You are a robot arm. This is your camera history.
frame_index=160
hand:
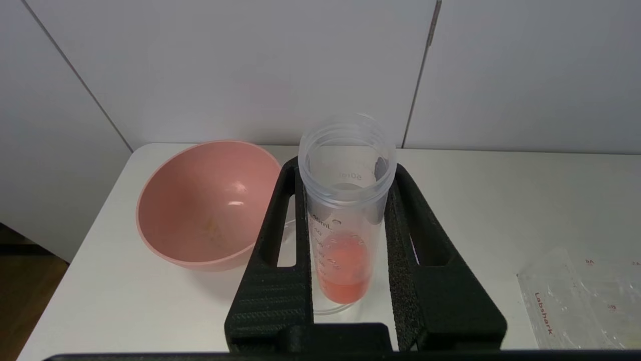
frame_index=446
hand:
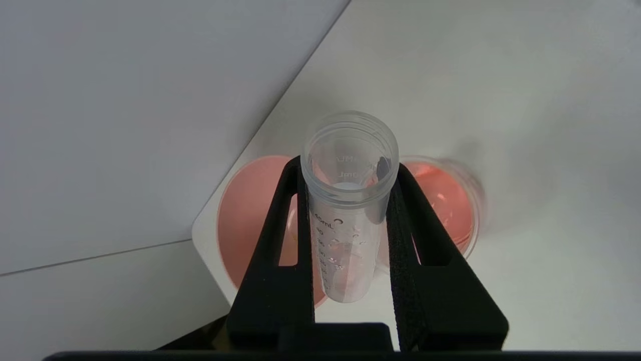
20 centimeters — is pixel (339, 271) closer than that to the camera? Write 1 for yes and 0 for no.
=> 1
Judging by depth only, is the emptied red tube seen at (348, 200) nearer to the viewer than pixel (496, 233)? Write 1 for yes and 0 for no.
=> 1
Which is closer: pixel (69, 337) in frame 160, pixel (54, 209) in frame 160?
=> Pixel (69, 337) in frame 160
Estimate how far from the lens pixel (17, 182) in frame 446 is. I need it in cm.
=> 24.8 centimeters
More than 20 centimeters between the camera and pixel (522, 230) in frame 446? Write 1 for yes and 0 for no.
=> 1
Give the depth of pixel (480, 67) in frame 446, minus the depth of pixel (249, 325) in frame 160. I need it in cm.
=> 21.5 centimeters
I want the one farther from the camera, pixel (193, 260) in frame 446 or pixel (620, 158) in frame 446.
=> Pixel (193, 260) in frame 446
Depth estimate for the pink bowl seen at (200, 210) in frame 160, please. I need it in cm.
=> 38.3 centimeters
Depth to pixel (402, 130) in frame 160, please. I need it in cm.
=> 42.5 centimeters
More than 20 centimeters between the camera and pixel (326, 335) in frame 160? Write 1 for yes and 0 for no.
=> 0
